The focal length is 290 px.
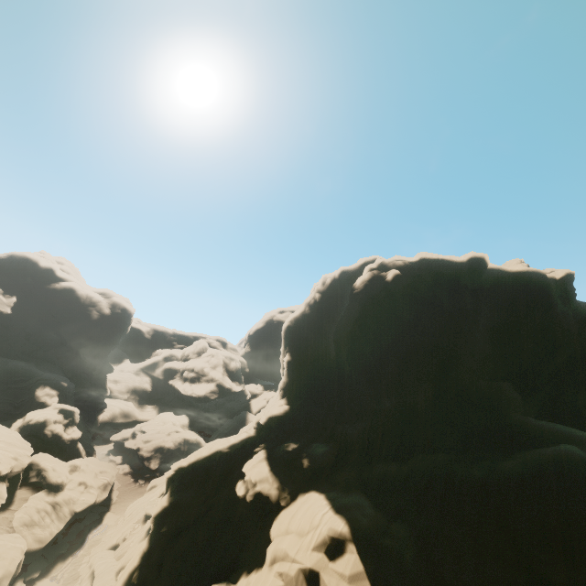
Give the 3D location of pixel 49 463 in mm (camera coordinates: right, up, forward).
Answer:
(-34147, -23986, 41156)

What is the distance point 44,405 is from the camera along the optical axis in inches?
2034

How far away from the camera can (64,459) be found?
48.2m

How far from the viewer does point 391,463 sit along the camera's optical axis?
88.6 feet

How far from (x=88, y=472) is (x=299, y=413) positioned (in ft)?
122

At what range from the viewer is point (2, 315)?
5691cm

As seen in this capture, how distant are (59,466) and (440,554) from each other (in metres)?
49.3

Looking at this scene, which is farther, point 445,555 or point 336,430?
point 336,430

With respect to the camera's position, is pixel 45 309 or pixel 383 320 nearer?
pixel 383 320

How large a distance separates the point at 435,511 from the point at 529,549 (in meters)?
5.83

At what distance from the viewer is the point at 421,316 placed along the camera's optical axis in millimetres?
29625

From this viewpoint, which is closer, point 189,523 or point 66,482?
point 189,523

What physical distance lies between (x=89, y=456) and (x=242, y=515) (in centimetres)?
4060

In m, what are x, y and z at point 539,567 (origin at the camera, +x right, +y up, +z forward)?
(16.16, -17.96, 19.19)

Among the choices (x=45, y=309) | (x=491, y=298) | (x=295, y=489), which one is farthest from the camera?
(x=45, y=309)

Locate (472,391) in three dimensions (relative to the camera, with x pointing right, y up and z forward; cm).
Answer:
(1697, -933, 2778)

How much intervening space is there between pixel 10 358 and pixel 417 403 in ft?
243

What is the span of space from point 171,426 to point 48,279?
47.4 metres

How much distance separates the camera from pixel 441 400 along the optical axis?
28.9 metres

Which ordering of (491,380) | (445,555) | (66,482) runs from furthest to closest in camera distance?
1. (66,482)
2. (491,380)
3. (445,555)

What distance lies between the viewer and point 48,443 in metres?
46.7

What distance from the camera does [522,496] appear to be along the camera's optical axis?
2205 cm

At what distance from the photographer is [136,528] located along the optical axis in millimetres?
36156
